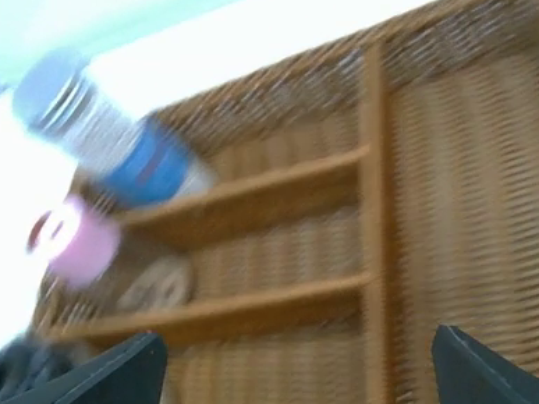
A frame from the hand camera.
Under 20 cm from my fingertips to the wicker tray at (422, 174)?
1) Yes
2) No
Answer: 2
